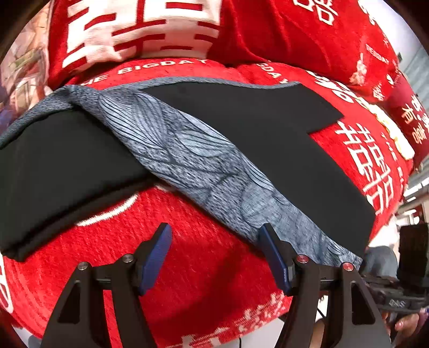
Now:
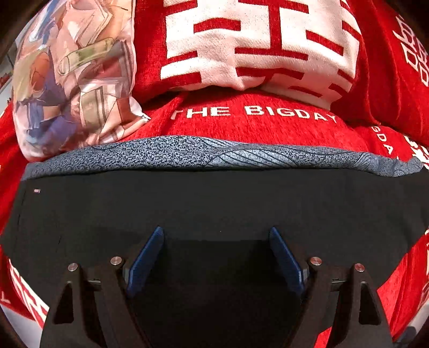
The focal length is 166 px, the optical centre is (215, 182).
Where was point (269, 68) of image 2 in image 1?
[136, 38]
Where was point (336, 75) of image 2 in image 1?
[197, 27]
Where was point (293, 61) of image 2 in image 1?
[154, 27]
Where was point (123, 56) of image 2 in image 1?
[40, 58]
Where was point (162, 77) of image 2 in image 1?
[63, 66]
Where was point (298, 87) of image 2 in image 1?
[168, 46]
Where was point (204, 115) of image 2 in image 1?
[90, 83]
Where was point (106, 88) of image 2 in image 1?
[30, 82]
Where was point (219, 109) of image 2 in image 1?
[101, 77]
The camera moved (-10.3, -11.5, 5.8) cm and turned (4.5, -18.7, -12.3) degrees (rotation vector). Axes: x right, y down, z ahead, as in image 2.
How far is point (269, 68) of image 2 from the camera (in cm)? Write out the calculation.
Same point in image 1: (136, 38)
Lens distortion: too large to triangulate
Depth ≈ 20.4 cm
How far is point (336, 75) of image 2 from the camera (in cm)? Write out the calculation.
Same point in image 1: (197, 27)
Lens distortion: too large to triangulate
Depth ≈ 18.6 cm
